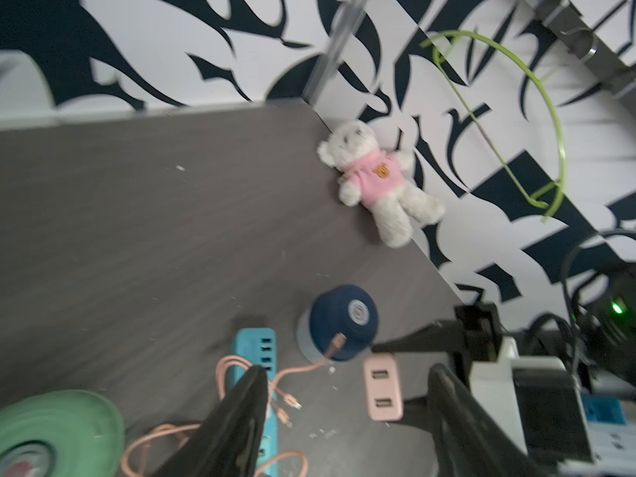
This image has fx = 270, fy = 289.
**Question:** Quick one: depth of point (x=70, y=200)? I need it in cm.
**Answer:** I'd say 36.8 cm.

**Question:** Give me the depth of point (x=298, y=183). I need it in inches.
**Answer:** Its depth is about 22.6 in.

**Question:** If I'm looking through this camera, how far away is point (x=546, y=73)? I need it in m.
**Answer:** 0.431 m, roughly.

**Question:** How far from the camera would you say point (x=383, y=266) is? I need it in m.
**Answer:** I'd estimate 0.571 m.

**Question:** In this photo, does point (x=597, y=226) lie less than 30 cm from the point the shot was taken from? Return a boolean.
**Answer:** false

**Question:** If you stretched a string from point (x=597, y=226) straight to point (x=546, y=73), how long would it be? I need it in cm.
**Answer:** roughly 28.7 cm

